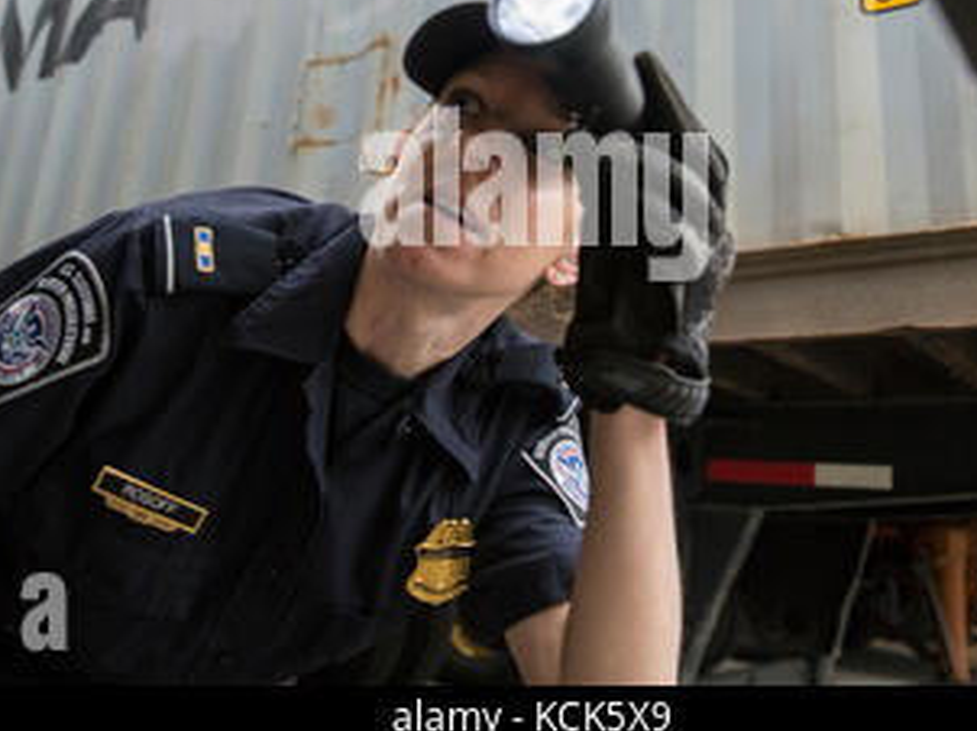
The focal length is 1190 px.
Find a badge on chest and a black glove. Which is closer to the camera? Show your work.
Badge on chest: pixel (441, 564), depth ≈ 84.9 cm
Black glove: pixel (655, 276), depth ≈ 65.3 cm
Comparison: 65.3 < 84.9
Closer: black glove
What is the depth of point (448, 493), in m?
0.843
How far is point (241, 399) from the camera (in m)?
0.793
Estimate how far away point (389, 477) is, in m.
0.826
